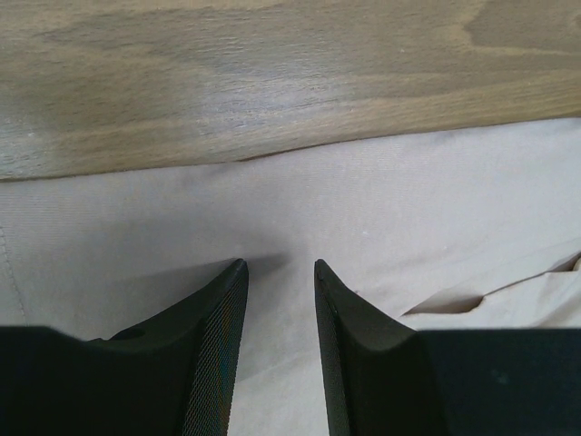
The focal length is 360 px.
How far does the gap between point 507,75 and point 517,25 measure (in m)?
0.028

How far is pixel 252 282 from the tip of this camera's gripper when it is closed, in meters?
0.017

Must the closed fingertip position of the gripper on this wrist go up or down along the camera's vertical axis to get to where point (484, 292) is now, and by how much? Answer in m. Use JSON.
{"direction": "down", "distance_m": 0.031}

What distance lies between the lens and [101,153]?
0.392 ft

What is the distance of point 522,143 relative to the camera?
228 millimetres

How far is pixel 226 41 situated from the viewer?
131 mm

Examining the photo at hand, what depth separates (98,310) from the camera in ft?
0.422

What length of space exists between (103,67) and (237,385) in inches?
5.66

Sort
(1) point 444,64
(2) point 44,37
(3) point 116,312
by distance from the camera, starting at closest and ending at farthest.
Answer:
(2) point 44,37
(3) point 116,312
(1) point 444,64

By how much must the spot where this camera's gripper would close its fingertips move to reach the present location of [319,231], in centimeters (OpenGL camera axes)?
(1.9, 1.5, -1.9)

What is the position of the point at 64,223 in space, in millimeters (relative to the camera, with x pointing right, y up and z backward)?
(-77, -1, -118)

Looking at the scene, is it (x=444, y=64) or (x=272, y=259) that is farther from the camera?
(x=444, y=64)

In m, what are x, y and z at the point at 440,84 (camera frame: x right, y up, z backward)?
(0.078, 0.073, -0.185)

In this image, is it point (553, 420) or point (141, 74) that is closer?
point (553, 420)

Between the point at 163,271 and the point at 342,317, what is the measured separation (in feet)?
0.265

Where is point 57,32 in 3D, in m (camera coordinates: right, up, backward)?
(-0.072, 0.058, -0.107)

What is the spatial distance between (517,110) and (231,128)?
0.187m

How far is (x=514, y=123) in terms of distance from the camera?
22.1cm

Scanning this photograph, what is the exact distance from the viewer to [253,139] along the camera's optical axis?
144mm

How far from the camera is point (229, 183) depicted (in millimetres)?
142

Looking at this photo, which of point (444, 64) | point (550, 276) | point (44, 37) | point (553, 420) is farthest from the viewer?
point (550, 276)

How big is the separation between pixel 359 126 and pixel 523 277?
0.199 meters

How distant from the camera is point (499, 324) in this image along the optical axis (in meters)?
0.266

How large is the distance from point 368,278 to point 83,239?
0.136 metres

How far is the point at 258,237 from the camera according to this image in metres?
0.154

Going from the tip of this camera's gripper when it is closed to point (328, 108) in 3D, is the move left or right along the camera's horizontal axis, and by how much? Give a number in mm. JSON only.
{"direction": "right", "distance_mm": 22}

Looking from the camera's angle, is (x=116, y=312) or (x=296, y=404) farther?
(x=296, y=404)
